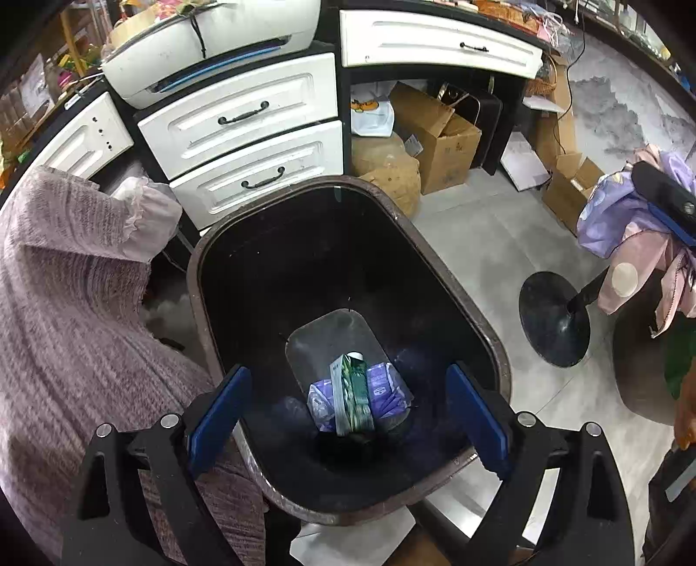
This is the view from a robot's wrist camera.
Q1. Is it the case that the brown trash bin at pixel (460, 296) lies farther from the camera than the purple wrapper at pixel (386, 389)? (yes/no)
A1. No

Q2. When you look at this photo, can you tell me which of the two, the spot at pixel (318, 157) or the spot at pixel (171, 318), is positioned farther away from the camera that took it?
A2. The spot at pixel (171, 318)

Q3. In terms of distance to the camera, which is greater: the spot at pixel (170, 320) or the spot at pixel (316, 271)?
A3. The spot at pixel (170, 320)

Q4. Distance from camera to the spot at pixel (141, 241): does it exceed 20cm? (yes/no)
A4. Yes

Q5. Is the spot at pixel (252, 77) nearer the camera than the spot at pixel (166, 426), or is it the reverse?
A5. The spot at pixel (166, 426)

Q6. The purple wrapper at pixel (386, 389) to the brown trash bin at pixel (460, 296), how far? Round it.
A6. 27cm

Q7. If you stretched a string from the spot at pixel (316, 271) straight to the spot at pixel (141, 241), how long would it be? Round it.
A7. 49cm

